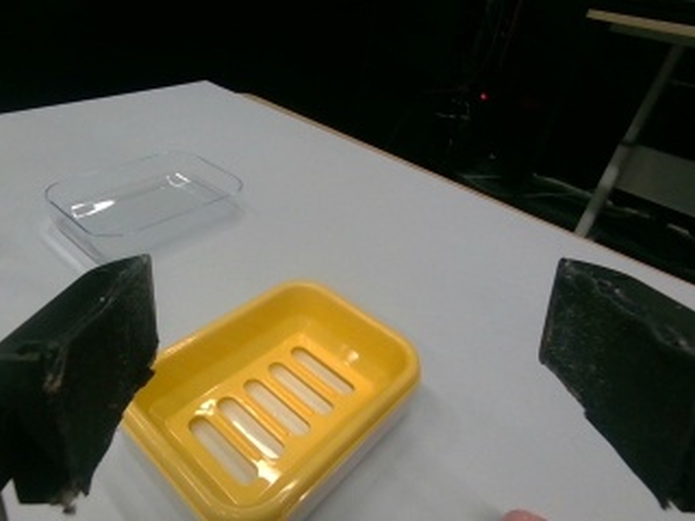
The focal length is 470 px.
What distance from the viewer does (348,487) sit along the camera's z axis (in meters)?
0.216

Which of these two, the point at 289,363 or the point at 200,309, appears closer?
the point at 289,363

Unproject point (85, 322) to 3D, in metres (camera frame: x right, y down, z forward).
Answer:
(-0.035, 0.008, 0.060)

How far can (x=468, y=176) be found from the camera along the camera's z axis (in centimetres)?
185.3

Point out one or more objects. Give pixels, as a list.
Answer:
- clear rectangular plastic tray [144,198]

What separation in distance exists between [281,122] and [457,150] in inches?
56.53

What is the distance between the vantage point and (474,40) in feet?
5.598

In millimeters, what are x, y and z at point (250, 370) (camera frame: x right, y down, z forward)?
(-52, 58, 247)

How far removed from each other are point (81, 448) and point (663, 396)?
8.2cm

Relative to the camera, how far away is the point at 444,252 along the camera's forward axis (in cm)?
39.4

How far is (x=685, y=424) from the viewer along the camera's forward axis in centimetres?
6.8

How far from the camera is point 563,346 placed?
0.091 m

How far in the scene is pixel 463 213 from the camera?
0.454m

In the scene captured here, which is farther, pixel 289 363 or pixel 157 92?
pixel 157 92

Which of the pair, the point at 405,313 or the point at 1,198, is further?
the point at 1,198

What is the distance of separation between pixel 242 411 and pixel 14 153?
0.377 meters

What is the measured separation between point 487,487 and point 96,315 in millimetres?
219

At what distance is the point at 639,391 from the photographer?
2.98 inches
